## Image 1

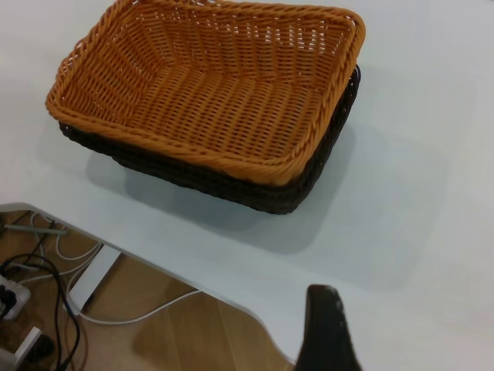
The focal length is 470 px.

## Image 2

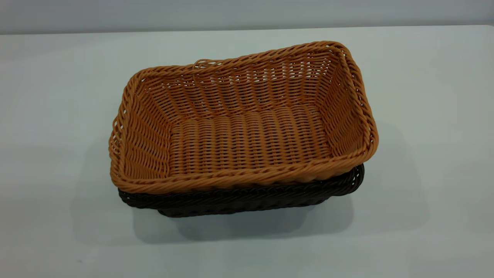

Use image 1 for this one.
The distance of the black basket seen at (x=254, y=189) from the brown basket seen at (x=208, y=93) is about 0.183 metres.
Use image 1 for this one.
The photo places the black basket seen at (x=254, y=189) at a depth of 0.437 metres.
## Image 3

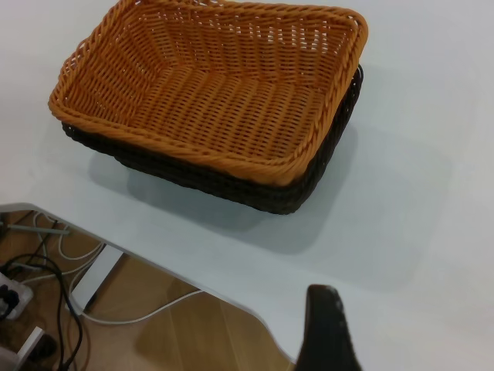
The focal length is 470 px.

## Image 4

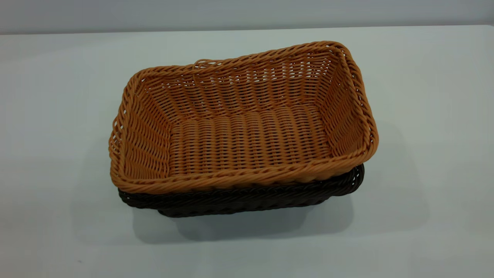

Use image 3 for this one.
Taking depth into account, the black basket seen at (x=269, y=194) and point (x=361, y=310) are 0.151 metres apart.
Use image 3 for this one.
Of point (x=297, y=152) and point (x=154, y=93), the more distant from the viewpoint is point (x=154, y=93).
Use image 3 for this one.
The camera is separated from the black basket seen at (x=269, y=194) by 0.435 metres.
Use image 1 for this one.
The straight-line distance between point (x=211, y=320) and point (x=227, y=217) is 0.831 metres.
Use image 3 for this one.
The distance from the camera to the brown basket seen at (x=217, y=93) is 0.566 metres.
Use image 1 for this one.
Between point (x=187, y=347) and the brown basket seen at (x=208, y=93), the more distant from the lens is point (x=187, y=347).
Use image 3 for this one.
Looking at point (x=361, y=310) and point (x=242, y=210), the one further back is point (x=242, y=210).
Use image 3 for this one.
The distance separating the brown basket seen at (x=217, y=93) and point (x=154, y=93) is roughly 0.084 metres.
